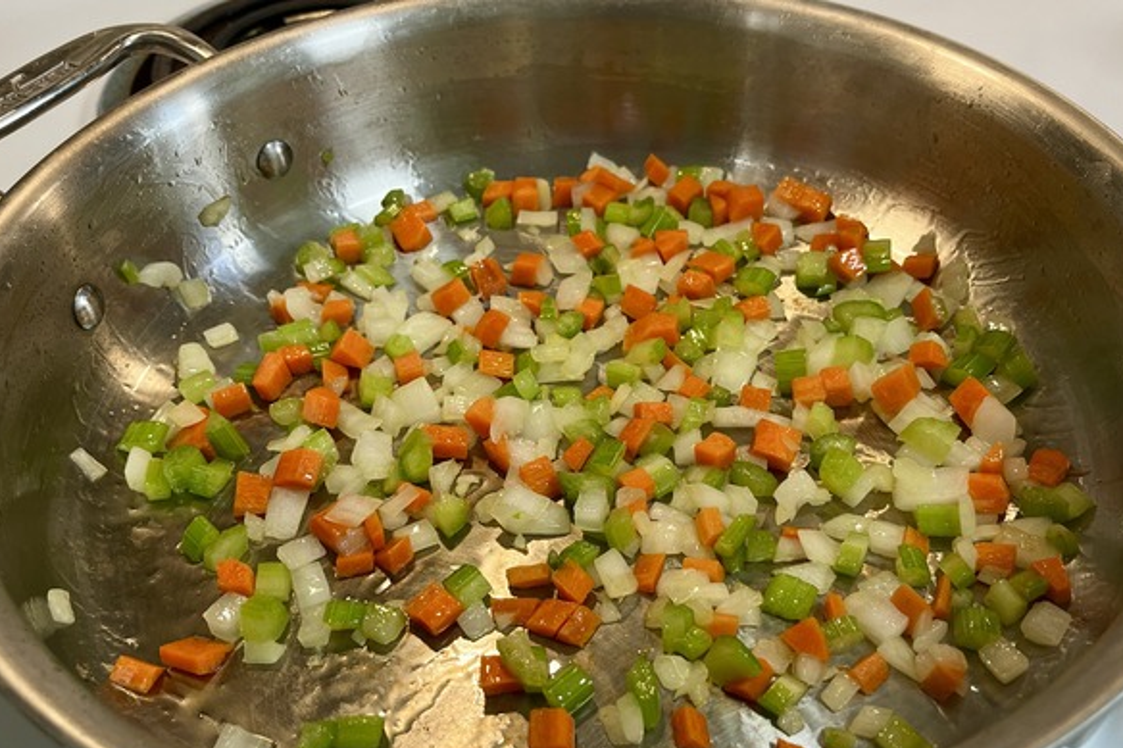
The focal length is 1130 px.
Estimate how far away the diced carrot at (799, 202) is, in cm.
40.7
